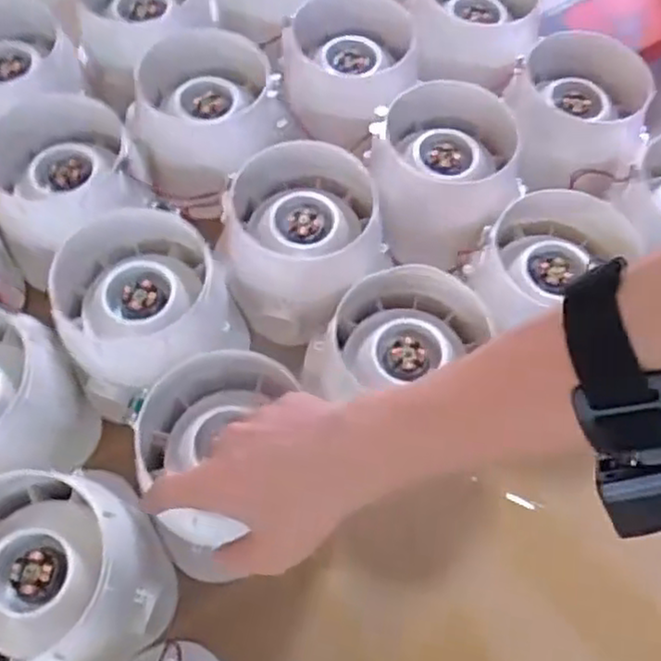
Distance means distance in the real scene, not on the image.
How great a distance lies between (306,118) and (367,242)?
0.158m

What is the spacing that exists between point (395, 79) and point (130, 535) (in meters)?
0.421

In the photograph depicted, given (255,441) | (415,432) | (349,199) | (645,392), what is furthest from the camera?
(349,199)

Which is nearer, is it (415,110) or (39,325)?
(39,325)

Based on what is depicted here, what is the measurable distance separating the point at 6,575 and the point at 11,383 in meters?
0.133

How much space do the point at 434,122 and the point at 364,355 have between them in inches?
9.77

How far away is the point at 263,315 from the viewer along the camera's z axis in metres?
0.582

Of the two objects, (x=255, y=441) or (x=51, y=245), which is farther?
(x=51, y=245)

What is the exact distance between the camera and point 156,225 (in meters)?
0.557

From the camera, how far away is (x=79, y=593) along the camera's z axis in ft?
1.520

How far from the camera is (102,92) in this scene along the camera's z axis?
2.297 feet

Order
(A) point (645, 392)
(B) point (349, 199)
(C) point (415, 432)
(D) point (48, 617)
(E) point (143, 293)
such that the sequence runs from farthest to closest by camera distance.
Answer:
(B) point (349, 199) → (E) point (143, 293) → (D) point (48, 617) → (C) point (415, 432) → (A) point (645, 392)

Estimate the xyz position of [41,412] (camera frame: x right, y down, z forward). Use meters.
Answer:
(-0.199, 0.056, 0.503)

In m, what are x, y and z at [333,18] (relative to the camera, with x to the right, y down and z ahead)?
(0.003, -0.293, 0.667)

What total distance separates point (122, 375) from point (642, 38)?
1.037 meters

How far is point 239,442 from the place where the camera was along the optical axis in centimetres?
37.1

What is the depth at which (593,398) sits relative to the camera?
0.249 m

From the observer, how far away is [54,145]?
2.032 ft

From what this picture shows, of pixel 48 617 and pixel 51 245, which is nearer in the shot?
pixel 48 617

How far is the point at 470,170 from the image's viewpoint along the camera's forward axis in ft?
1.972

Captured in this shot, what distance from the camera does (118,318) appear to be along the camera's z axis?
533 millimetres

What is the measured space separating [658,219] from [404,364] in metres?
0.241

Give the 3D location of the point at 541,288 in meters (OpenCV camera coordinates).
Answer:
(0.164, -0.033, 0.557)
